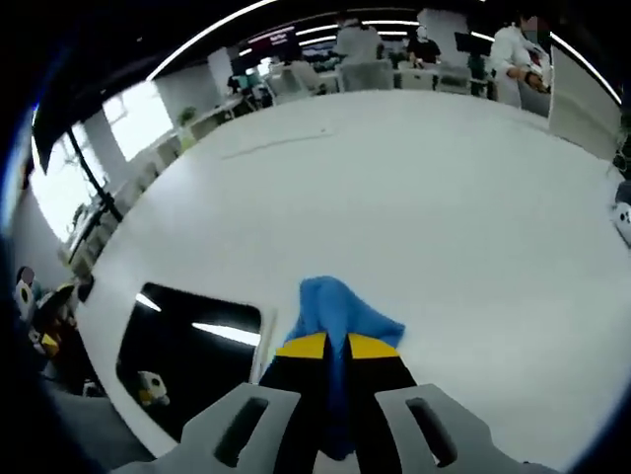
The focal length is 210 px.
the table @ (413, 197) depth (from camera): 22 cm
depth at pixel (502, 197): 19 cm
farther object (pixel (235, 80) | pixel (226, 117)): pixel (226, 117)
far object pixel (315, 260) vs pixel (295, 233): pixel (295, 233)
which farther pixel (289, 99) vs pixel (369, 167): pixel (289, 99)
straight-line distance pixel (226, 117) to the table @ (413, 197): 451 cm
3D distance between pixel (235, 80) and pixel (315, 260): 436 cm
